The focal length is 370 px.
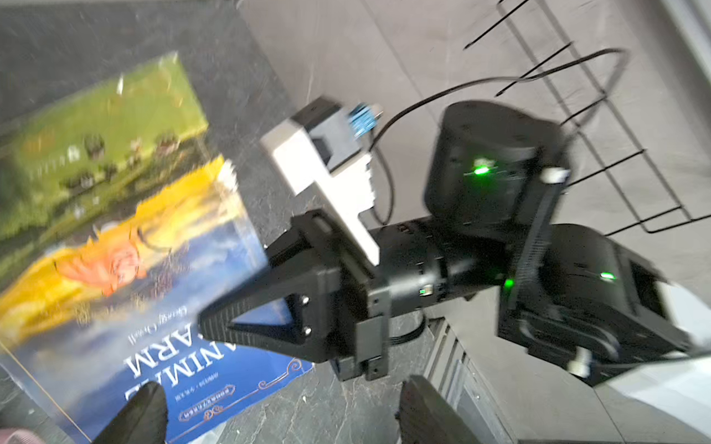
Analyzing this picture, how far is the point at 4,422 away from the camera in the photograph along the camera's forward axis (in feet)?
0.83

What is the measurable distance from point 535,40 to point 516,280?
421 millimetres

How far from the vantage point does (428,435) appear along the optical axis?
8.8 cm

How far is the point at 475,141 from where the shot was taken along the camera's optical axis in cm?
21.0

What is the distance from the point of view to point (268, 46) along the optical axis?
2.279 feet

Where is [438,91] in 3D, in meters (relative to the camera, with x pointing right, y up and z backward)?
(0.125, 0.196, -0.613)

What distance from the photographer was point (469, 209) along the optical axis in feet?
0.77

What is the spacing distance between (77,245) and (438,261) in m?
0.21

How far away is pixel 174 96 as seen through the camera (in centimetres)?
17.0

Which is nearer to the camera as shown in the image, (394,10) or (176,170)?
(176,170)

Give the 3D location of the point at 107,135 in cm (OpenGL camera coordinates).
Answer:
(-12.2, 4.0, -16.2)

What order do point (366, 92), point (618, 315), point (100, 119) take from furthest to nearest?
point (366, 92) → point (618, 315) → point (100, 119)

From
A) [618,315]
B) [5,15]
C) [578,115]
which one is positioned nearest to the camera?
[618,315]

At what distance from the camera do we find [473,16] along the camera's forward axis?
0.55 m

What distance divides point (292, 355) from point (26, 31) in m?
0.44

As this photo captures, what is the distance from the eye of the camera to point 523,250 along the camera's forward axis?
0.23 meters

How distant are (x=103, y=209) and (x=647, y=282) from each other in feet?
1.00

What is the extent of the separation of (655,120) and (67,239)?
628 mm

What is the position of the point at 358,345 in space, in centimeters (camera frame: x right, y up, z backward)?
(-0.1, -6.4, -21.9)

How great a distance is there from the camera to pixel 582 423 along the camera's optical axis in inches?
29.98

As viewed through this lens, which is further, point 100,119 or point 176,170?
point 176,170

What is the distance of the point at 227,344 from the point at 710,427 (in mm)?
286

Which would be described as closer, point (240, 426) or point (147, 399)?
point (147, 399)
